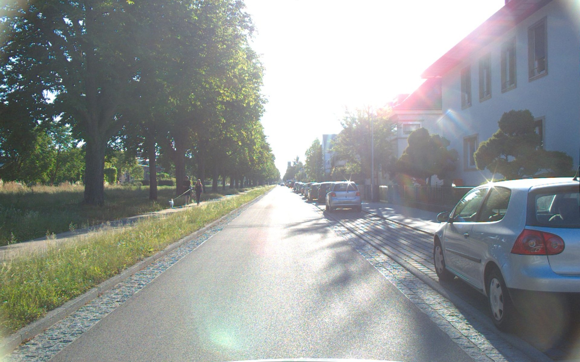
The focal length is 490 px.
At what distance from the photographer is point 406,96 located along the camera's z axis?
4567 cm

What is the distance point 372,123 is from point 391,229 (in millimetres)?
26706

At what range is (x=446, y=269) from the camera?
7431 millimetres

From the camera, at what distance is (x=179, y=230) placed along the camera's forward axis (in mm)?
13980

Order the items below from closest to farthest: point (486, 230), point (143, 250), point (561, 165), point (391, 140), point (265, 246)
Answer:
point (486, 230) → point (143, 250) → point (265, 246) → point (561, 165) → point (391, 140)

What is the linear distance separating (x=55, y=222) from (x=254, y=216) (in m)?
9.85

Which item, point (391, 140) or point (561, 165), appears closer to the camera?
point (561, 165)

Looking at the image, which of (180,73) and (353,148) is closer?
(180,73)

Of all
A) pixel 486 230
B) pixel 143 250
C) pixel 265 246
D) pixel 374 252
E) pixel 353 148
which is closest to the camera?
pixel 486 230

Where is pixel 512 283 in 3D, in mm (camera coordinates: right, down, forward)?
(2133, 985, 4779)

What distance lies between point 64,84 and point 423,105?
1153 inches

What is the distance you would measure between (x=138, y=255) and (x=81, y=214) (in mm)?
10982

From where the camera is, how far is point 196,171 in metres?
62.7

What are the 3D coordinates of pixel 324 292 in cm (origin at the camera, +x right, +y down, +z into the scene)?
(42, 151, 671)

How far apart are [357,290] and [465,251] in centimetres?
154

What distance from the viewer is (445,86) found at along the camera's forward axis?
1135 inches

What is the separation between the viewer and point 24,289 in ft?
18.4

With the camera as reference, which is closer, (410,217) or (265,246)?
(265,246)

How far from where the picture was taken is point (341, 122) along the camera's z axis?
4211 cm

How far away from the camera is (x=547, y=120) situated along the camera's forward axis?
58.6ft

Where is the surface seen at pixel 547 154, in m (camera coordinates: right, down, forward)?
(8.23, -0.73, 15.87)

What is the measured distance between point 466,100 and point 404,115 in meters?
15.1

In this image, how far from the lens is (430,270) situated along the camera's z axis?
27.1 ft
